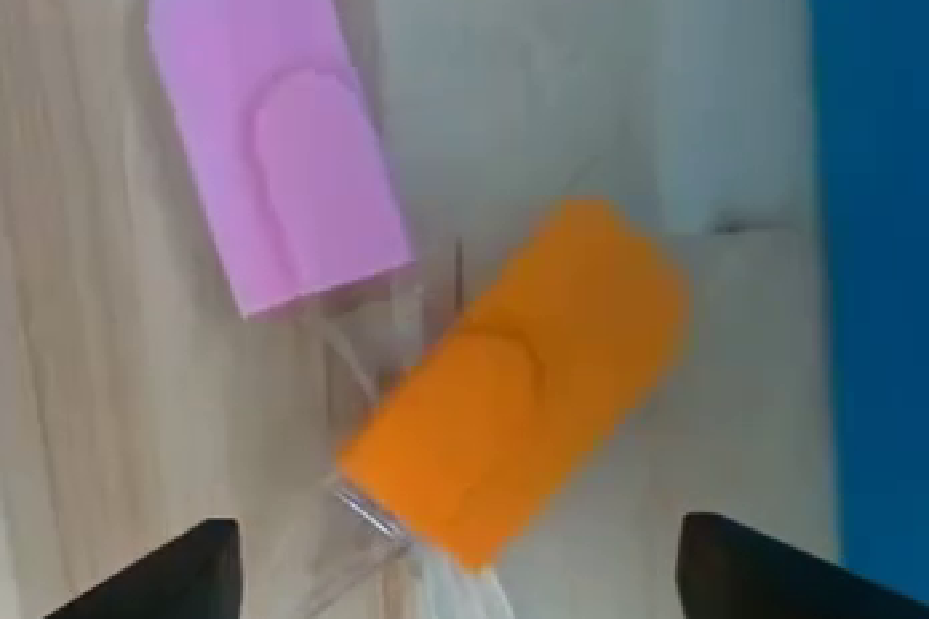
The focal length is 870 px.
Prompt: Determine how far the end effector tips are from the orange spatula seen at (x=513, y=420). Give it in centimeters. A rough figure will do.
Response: Looks like 4 cm.

